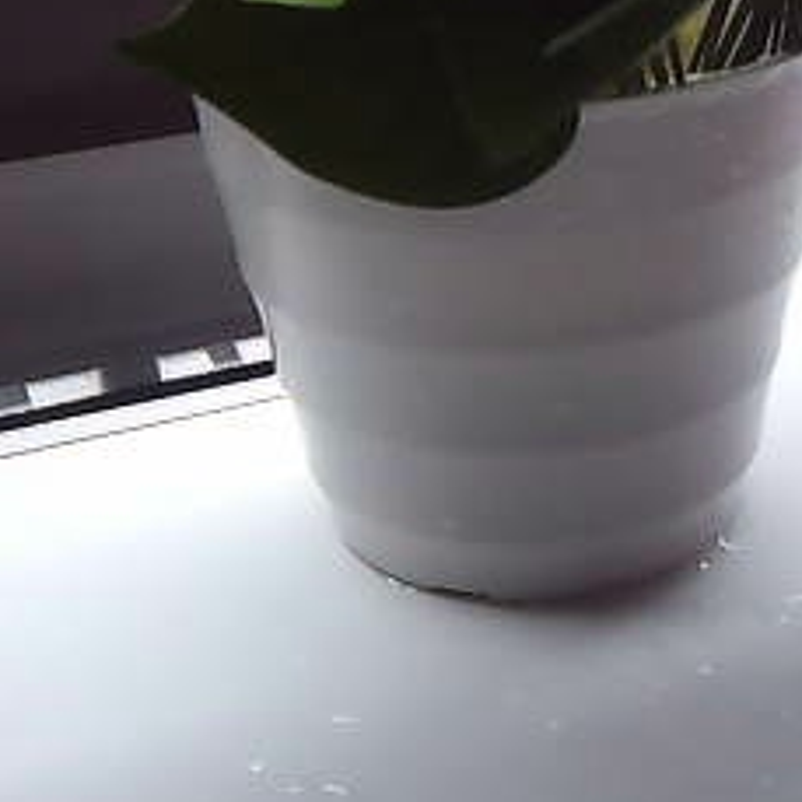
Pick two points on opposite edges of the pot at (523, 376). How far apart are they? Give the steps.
True size ~ 11.9 cm
Edge pixels: (278, 361), (783, 310)
Size in pixels = sqrt((783 - 278)**2 + (361 - 310)**2) = 508 px
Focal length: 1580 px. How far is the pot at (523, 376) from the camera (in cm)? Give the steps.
Distance from the camera = focal length * true size / size in pixels = 1580 * 11.9 / 508 = 37.0 cm
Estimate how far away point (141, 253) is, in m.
0.559
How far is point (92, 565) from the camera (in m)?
0.417
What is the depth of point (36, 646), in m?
0.386
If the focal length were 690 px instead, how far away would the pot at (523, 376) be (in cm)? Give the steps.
Distance from the camera = focal length * true size / size in pixels = 690 * 11.9 / 508 = 16.2 cm
